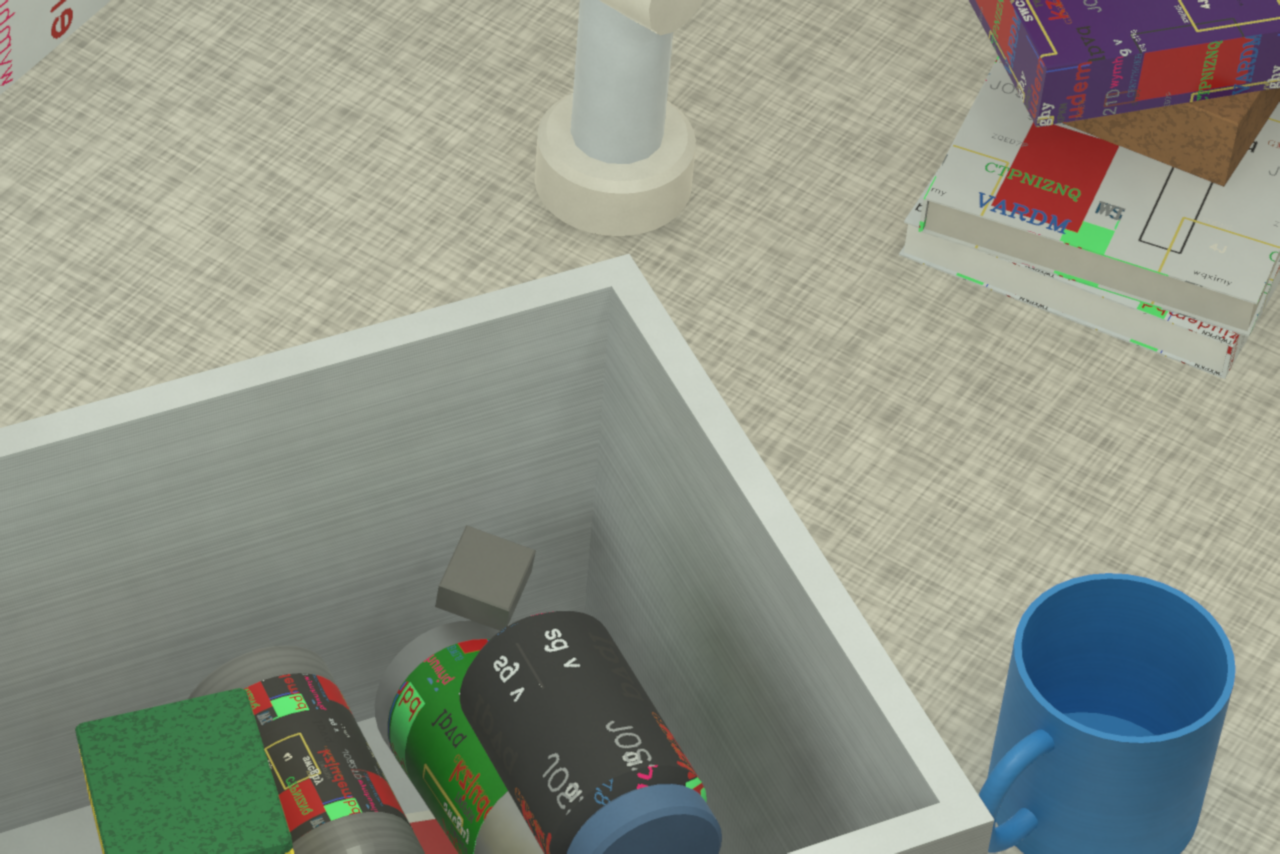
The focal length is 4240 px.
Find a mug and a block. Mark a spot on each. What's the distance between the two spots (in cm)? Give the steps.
Mug: at (1115, 685), depth ≈ 176.7 cm
Block: at (485, 578), depth ≈ 165.5 cm
Gap across the image ≈ 26.3 cm
Depth gap = 176.7 − 165.5 = 11.2 cm
Total distance = √(gap across the image² + depth gap²) = √(26.3² + 11.2²) = 28.6 cm
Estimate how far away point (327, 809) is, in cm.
157.0
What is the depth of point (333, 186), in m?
1.978
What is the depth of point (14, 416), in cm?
186.4
